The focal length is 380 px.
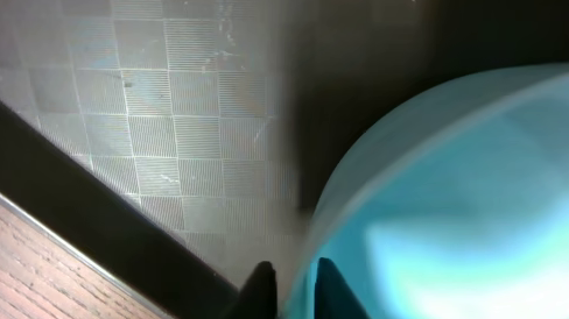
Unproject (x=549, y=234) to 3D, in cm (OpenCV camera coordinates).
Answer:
(7.7, 2.2, 10.8)

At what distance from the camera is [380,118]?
102 millimetres

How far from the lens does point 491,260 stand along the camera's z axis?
0.368 feet

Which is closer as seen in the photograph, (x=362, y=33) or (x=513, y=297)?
(x=362, y=33)

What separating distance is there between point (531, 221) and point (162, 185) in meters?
0.107

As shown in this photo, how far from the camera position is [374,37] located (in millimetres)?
94

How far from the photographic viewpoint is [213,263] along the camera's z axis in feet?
0.407

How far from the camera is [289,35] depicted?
0.094 meters

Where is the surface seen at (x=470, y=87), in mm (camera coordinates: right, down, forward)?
(47, -18, 95)

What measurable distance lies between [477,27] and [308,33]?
4.2cm

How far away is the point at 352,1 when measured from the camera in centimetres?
9.0

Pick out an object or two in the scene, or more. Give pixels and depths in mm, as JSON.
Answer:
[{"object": "dark brown rectangular serving tray", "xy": [152, 85], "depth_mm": 100}, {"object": "light blue round bowl", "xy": [478, 214], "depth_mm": 107}]

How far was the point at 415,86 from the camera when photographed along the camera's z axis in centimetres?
9.8

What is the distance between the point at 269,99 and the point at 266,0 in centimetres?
2.5

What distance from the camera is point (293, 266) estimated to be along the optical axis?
12.3 cm

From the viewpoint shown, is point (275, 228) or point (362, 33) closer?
point (362, 33)

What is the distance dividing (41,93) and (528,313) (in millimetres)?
158
